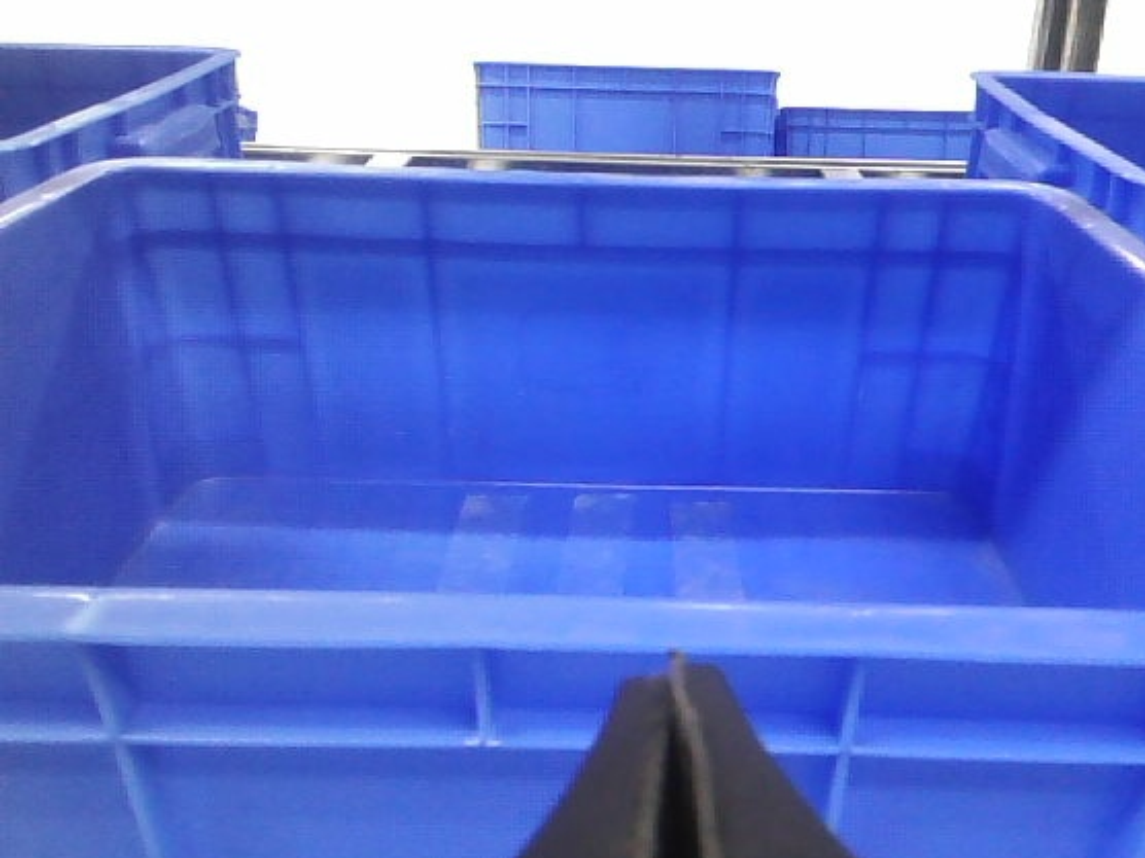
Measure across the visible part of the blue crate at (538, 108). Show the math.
Real span: about 36.0 cm
Edges: (479, 105), (775, 114)
Apparent span = sqrt((775 - 479)^2 + (114 - 105)^2) = 296 px
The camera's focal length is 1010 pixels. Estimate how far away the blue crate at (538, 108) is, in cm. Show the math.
Distance from the camera = focal length * real span / apparent span = 1010 * 36.0 / 296 = 122.8 cm
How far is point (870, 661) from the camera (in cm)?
18.2
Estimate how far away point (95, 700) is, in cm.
18.4
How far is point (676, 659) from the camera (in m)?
0.16
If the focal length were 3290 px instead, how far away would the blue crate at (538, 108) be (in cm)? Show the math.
Distance from the camera = focal length * real span / apparent span = 3290 * 36.0 / 296 = 400.1 cm
